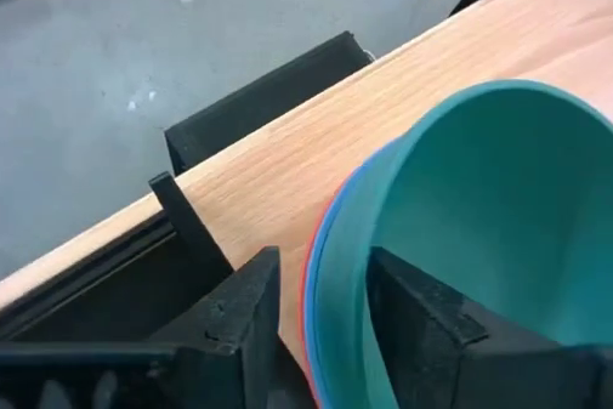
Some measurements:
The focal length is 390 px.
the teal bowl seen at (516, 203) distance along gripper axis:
0.065 metres
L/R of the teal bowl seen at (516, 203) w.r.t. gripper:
right
